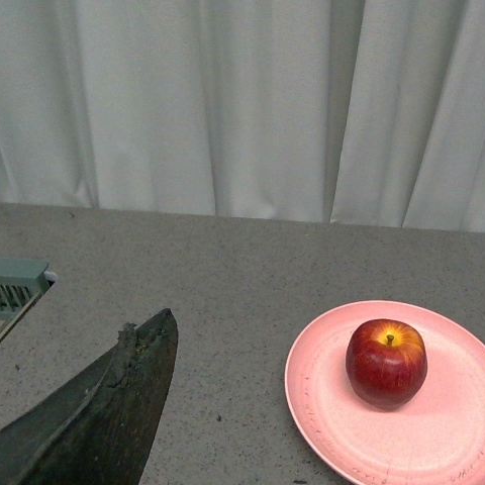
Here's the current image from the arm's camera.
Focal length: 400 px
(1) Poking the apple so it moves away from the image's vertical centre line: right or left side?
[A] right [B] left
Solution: [B]
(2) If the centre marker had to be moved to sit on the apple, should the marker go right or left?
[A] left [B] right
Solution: [B]
